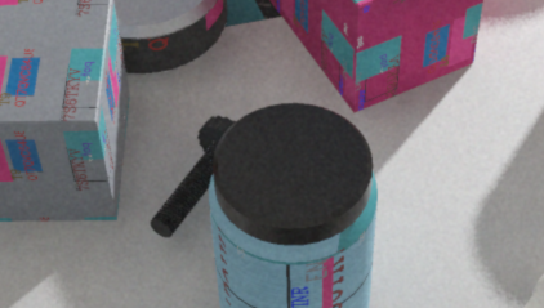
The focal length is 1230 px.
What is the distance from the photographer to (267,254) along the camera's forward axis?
46.0 cm

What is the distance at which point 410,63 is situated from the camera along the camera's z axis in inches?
23.74

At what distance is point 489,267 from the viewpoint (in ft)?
1.811

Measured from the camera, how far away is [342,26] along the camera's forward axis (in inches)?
22.84

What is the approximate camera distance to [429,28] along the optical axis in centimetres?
59.0

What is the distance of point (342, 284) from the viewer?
0.481 m

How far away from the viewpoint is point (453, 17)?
593mm

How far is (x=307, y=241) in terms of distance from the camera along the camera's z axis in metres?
0.453
